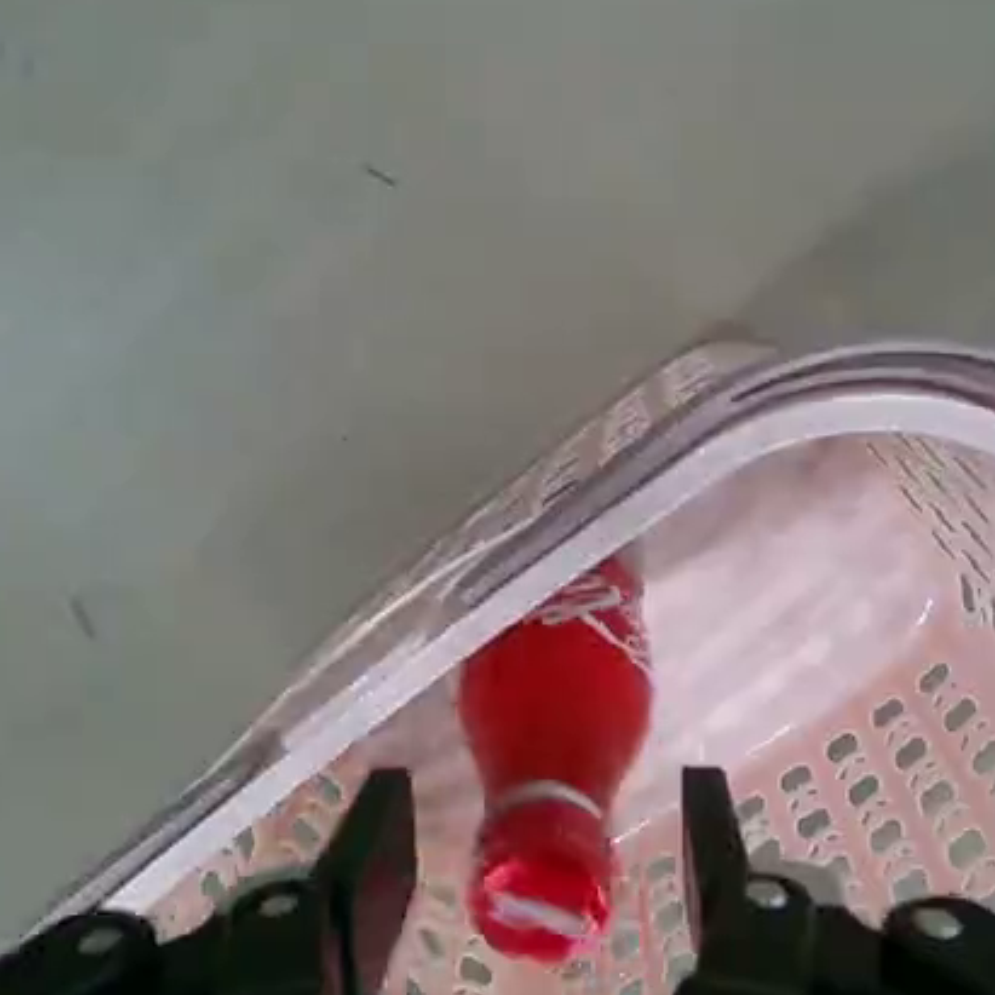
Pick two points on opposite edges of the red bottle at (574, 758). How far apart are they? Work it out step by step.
Real size ≈ 4.2 cm
Edges: (475, 758), (633, 758)
Apparent size = 633 − 475 = 158 px
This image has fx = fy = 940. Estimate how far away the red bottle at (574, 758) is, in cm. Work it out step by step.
Depth = focal length × real size ÷ apparent size = 940 × 4.2 ÷ 158 = 25.0 cm
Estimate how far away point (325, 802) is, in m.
0.352
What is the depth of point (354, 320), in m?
0.324
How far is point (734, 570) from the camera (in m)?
0.358
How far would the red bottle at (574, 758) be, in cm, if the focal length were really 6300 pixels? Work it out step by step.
Depth = focal length × real size ÷ apparent size = 6300 × 4.2 ÷ 158 = 167.5 cm
